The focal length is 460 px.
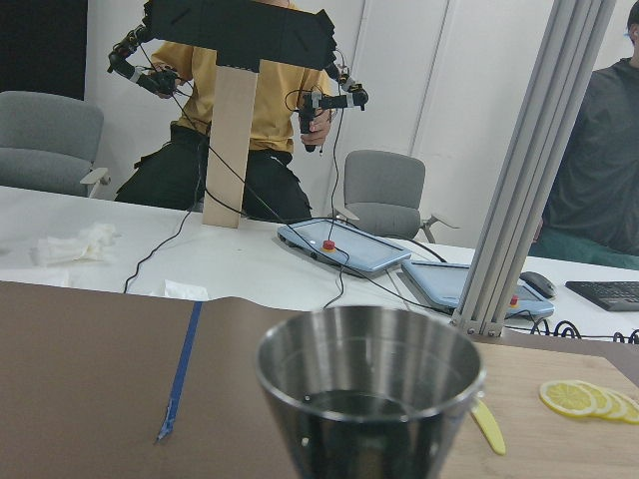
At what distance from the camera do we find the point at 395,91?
7.968 feet

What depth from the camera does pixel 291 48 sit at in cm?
107.9

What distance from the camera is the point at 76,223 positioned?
1.058 metres

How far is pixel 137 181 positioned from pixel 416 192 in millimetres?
1356

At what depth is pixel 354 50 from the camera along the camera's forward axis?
2.322m

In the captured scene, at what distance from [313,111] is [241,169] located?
242 millimetres

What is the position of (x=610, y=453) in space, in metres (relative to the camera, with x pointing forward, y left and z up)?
(0.454, -0.286, -0.209)

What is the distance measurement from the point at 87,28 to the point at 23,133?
21.36 inches

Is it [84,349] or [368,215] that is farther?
[368,215]

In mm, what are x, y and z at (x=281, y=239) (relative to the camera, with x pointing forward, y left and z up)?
(1192, 100, 5)

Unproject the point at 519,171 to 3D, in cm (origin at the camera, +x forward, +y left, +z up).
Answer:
(58.4, -25.1, 8.9)

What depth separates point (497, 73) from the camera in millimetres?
2480

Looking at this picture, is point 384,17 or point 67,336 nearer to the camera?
point 67,336

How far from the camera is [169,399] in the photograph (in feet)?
1.447

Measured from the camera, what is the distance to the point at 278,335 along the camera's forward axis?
29.2cm

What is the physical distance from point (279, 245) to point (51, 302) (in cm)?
64.2

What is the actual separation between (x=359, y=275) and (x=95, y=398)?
2.316 feet

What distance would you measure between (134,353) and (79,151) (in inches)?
72.57

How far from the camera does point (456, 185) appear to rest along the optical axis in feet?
8.745

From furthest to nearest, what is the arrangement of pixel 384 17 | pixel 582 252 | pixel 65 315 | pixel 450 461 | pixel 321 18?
1. pixel 384 17
2. pixel 582 252
3. pixel 321 18
4. pixel 65 315
5. pixel 450 461

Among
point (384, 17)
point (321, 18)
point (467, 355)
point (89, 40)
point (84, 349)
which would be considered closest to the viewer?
point (467, 355)

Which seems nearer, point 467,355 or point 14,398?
point 467,355

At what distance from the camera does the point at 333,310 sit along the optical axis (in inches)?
12.21
